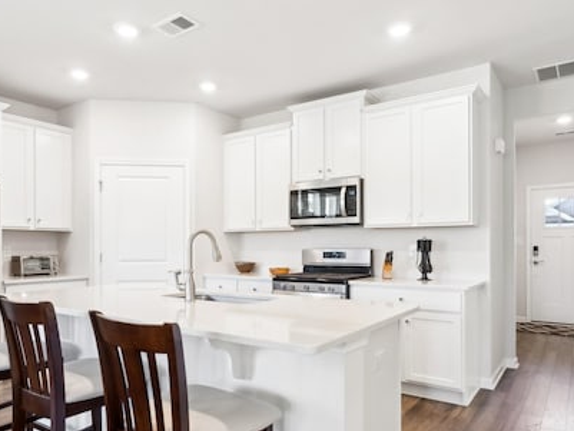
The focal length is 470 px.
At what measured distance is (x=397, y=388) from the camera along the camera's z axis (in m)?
2.15

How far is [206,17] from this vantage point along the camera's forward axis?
3.08 metres

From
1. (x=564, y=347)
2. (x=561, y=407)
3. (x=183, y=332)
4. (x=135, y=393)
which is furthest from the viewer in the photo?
(x=564, y=347)

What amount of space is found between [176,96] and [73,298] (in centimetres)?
276

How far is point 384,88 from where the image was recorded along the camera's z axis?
4.46 meters

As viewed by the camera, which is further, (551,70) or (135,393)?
(551,70)

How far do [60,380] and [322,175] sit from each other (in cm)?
318

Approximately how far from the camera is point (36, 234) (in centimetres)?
469

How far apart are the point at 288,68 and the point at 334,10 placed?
1.01 meters

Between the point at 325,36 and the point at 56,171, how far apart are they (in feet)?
9.82

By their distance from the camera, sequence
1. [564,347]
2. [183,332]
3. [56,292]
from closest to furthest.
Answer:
[183,332] → [56,292] → [564,347]

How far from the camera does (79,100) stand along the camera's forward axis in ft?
15.5

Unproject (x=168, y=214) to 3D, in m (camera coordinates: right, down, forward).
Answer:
(-1.24, -0.01, 4.78)

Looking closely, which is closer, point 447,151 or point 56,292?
point 56,292

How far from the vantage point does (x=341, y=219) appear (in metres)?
4.30

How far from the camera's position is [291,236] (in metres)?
5.02

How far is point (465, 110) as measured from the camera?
3761 mm

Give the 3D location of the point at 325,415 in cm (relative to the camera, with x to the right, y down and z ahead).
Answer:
(14, 72, 165)

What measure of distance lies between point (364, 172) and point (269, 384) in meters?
2.76

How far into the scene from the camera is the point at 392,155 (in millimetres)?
4082

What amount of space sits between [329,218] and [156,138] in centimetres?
199

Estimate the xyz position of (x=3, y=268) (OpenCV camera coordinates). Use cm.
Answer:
(-277, 52, 436)

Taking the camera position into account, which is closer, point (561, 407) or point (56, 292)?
point (56, 292)
